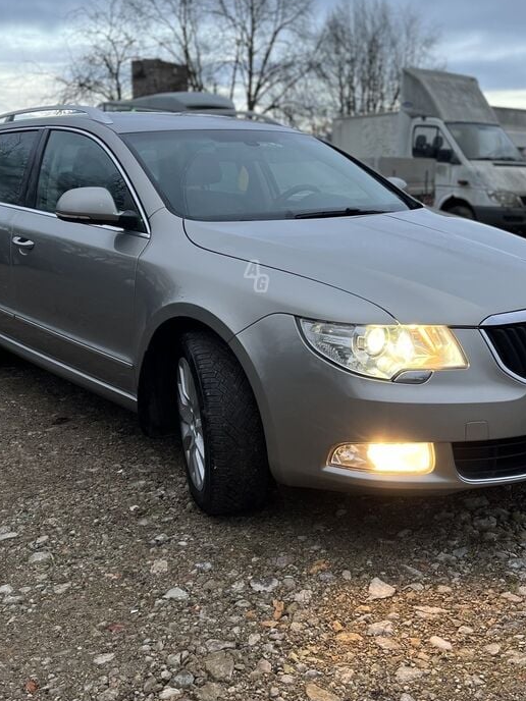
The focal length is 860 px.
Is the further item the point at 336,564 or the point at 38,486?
the point at 38,486

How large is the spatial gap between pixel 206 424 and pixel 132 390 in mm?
704

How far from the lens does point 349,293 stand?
298 cm

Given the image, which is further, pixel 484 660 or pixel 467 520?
pixel 467 520

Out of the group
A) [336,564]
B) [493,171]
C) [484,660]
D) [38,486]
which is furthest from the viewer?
[493,171]

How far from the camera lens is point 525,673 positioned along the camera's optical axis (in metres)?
2.56

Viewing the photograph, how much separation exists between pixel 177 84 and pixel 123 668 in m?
29.8

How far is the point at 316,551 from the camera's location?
127 inches

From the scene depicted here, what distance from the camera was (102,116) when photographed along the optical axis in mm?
4397

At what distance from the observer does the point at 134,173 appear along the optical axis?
12.9ft

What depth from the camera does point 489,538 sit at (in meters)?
3.32

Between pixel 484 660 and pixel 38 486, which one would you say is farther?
pixel 38 486

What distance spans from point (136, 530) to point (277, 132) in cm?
235

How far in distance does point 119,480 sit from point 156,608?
1132 mm

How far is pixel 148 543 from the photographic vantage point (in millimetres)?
3363

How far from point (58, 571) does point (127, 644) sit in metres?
0.58

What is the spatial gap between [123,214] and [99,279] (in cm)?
34

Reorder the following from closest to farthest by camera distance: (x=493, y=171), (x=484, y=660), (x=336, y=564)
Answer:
(x=484, y=660) < (x=336, y=564) < (x=493, y=171)

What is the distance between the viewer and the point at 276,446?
3.10 meters

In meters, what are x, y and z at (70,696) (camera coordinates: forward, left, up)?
(2.51, 0.54, -0.97)

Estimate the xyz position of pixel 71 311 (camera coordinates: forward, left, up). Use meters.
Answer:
(4.21, 0.94, 0.19)

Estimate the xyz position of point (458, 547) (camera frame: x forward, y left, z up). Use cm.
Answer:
(325, -72, -72)
